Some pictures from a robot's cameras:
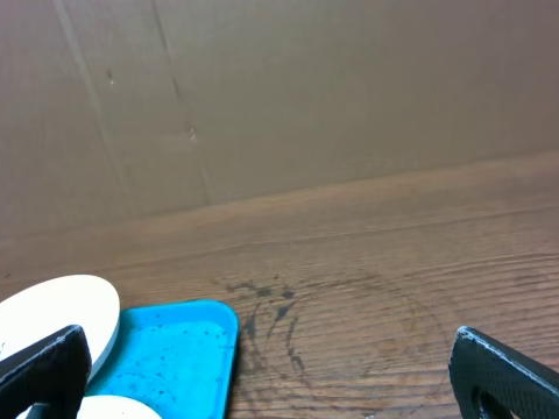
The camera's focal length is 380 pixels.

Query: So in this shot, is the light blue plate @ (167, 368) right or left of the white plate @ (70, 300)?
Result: right
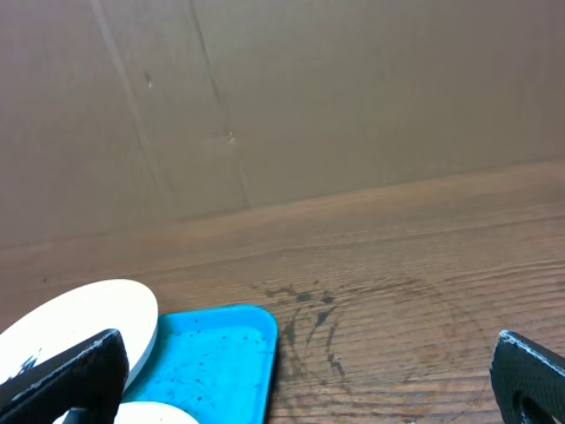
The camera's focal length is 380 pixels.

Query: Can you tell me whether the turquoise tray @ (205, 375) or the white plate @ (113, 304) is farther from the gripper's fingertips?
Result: white plate
